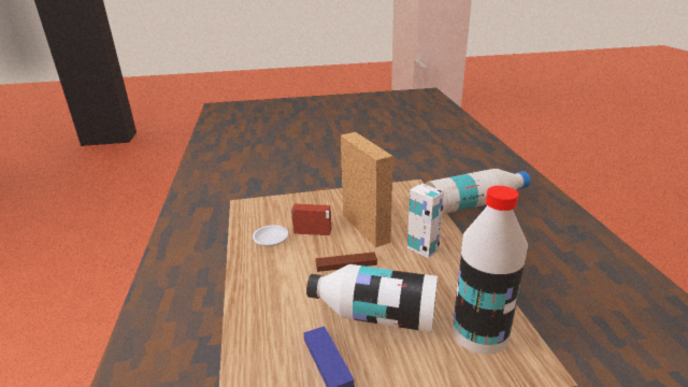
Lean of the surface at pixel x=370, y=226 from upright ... 0 degrees
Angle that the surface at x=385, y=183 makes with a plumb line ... 0 degrees
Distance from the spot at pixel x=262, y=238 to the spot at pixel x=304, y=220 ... 74 mm
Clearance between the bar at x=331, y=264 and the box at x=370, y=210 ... 24 mm
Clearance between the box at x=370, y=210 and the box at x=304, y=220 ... 36 mm
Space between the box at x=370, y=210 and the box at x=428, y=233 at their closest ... 29 mm
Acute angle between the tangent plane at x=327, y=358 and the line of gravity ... 90 degrees
